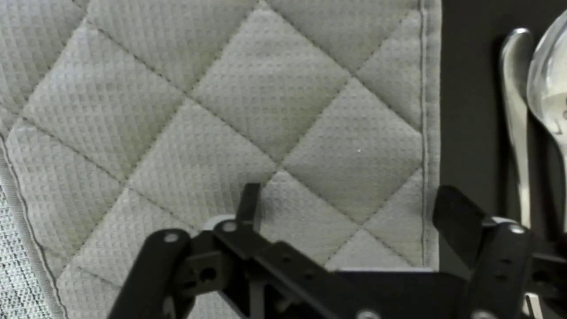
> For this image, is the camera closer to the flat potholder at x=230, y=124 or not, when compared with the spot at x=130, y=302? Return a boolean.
false
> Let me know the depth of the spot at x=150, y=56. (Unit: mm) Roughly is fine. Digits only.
147
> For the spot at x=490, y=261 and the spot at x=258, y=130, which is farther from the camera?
spot at x=258, y=130
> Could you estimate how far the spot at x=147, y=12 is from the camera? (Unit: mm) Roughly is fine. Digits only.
142
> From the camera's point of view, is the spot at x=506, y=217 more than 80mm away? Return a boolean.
true
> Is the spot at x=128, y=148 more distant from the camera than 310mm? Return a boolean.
false
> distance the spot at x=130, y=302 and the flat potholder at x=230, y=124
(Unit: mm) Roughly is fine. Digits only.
94
